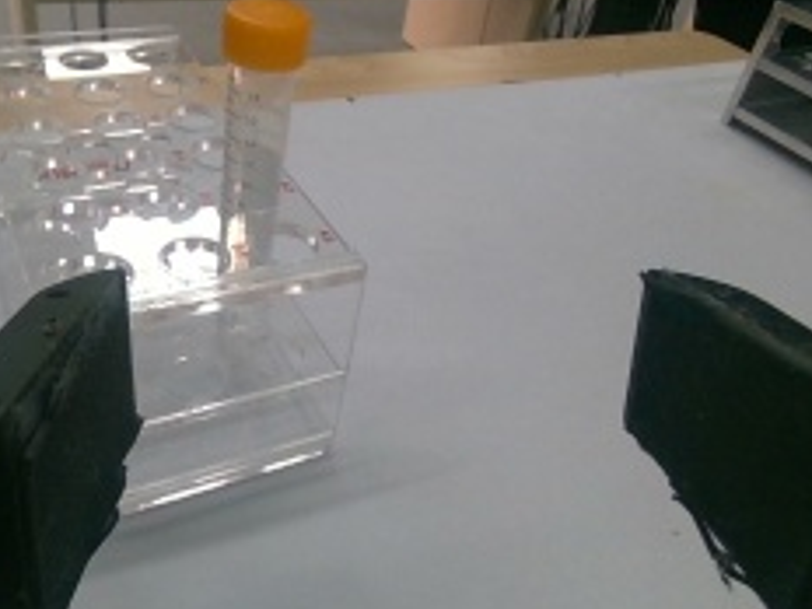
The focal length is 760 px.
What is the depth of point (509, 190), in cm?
36.8
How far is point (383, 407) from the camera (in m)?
0.252
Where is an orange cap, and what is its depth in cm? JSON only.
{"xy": [264, 26], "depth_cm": 17.2}
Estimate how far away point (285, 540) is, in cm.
20.9
